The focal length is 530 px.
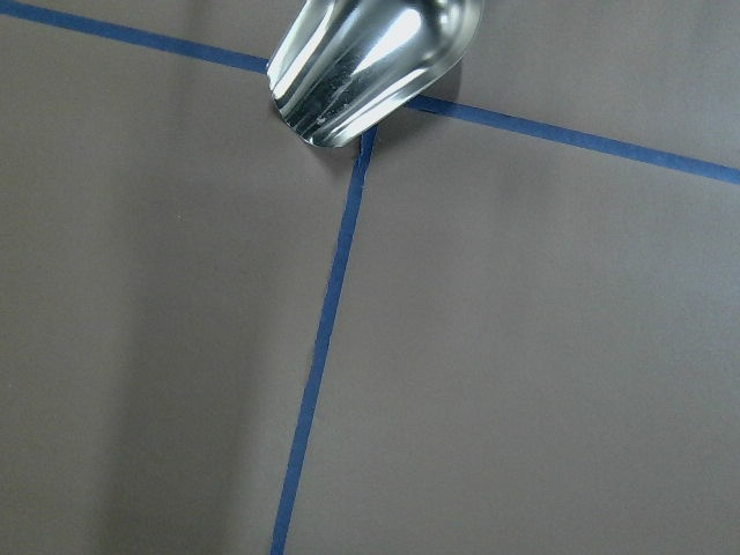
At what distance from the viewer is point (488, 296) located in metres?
0.370

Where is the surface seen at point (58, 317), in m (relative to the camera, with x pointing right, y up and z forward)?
(-0.212, -0.028, 0.361)

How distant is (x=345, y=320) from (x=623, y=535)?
25.2cm

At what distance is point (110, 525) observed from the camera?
36.9 cm

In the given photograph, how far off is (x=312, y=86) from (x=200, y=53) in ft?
0.269

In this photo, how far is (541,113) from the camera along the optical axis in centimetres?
36.6

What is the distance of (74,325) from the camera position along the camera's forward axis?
36.2 centimetres

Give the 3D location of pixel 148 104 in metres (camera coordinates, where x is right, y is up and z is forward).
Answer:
(-0.149, 0.114, 0.357)

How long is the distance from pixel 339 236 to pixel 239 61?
0.439 ft

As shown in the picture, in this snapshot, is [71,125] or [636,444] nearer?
[71,125]

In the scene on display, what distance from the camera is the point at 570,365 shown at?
374 millimetres

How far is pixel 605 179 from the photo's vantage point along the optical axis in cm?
36.9

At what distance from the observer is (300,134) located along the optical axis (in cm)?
35.2

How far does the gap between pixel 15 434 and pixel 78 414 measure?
45 millimetres

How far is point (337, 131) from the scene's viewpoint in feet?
1.129

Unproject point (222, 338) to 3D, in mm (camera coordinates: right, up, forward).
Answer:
(-102, -43, 366)

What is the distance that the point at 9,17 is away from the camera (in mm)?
351

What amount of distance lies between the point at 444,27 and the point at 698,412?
12.49 inches

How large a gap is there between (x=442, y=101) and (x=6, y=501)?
1.331ft
